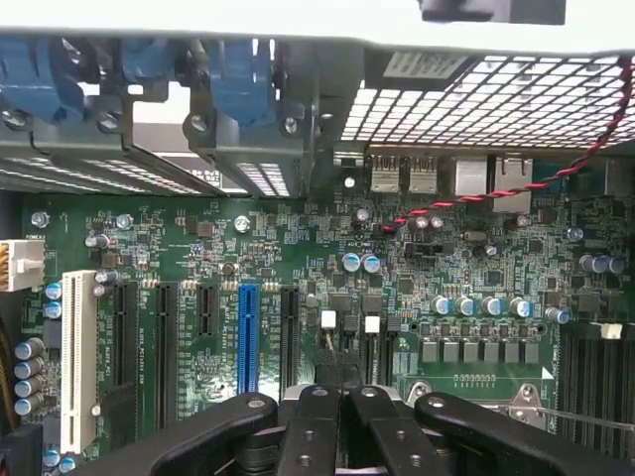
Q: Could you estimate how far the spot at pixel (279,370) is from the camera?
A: 0.199 m
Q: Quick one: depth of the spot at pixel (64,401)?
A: 0.183 m
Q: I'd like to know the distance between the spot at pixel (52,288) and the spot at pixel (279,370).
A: 0.118 m
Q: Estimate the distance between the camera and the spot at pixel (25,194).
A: 0.194 m
